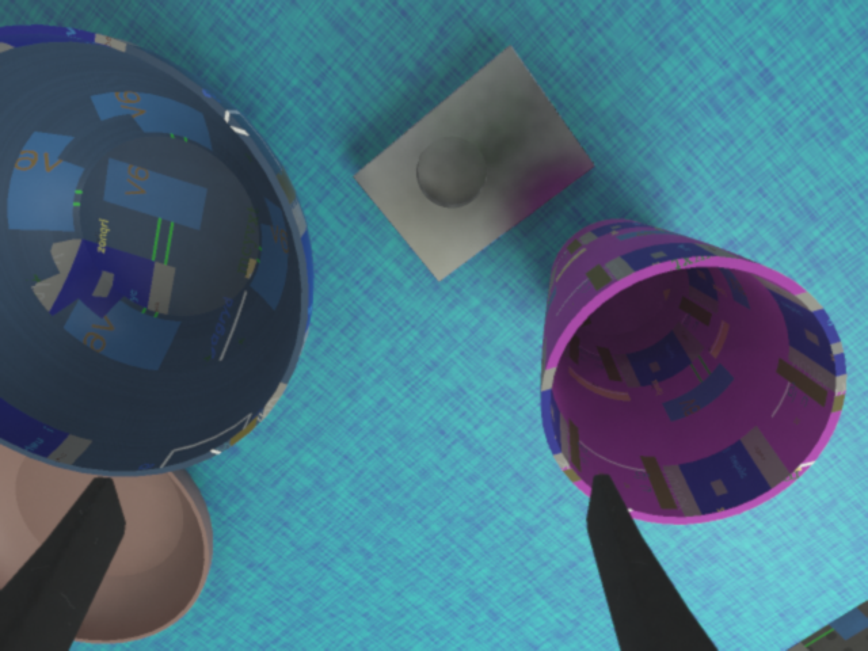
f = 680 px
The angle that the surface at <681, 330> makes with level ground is 82 degrees.
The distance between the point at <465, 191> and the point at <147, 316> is 16.2 centimeters.
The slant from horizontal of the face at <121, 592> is 29 degrees.
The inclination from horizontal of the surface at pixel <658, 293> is 0 degrees.
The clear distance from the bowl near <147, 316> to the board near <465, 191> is 2.8 centimeters.
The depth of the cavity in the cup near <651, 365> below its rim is 11.8 centimeters.
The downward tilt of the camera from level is 69 degrees.
